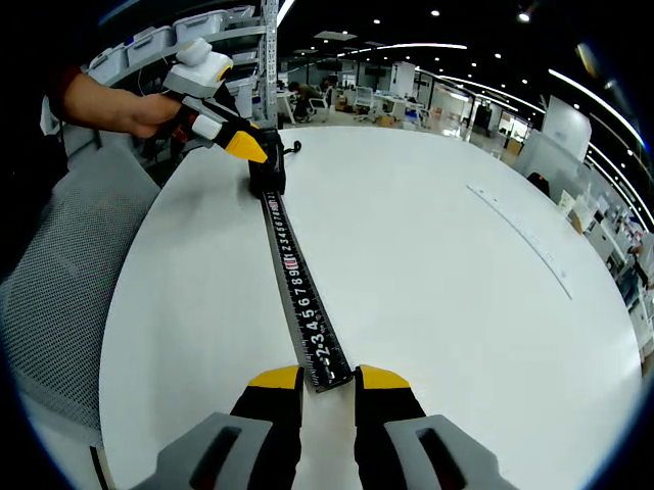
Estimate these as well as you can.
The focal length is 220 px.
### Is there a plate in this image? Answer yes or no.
No.

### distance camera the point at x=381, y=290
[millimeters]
Roughly 175 millimeters.

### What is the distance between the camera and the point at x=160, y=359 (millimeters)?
I'd say 114 millimeters.

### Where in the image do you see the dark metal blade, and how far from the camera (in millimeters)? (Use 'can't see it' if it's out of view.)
x=297, y=287, 159 millimeters

